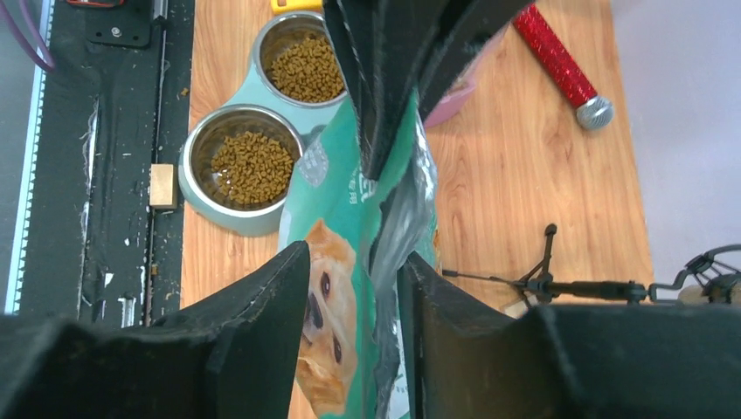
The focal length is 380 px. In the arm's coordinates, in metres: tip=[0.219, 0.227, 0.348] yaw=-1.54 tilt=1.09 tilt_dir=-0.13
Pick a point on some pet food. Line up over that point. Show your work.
Pet food: pixel (253, 161)
Going straight down, the gripper lands at: (322, 262)
Error right in the image ≈ -0.048 m
Error up in the image ≈ 0.132 m
Image right, in the arm's axes = (cos(yaw), sin(yaw)) = (cos(-1.54), sin(-1.54)) = (0.031, -1.000)
Image up, in the arm's axes = (-sin(yaw), cos(yaw)) = (1.000, 0.031)
Move = error right · image right + error up · image up = -0.048 · (0.031, -1.000) + 0.132 · (1.000, 0.031) = (0.131, 0.052) m
Target = tip + move = (0.219, 0.227) + (0.131, 0.052) = (0.350, 0.279) m
Length of the move = √(0.131² + 0.052²) = 0.141 m
Lined up to begin with (within 0.02 m)? 0.141 ≥ 0.02, so no
